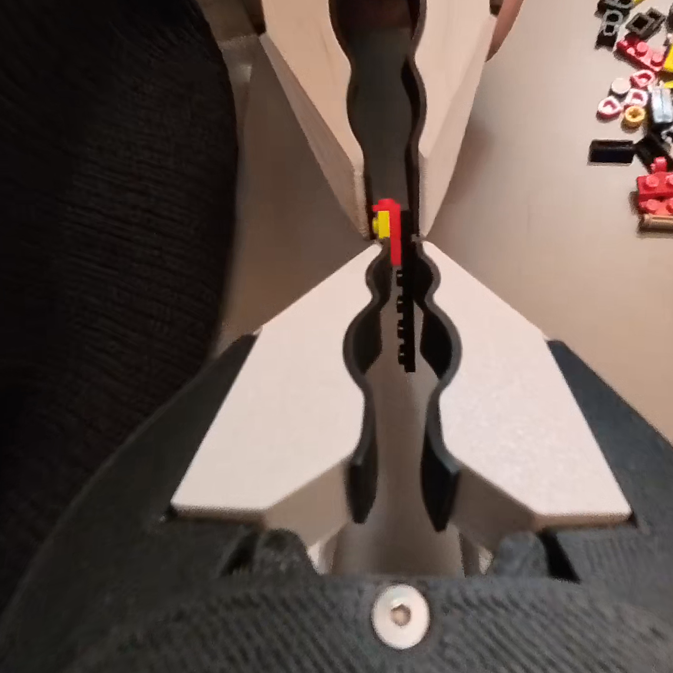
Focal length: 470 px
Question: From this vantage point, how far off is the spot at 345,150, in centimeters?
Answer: 13.2 cm

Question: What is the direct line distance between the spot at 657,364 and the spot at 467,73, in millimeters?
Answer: 116 mm

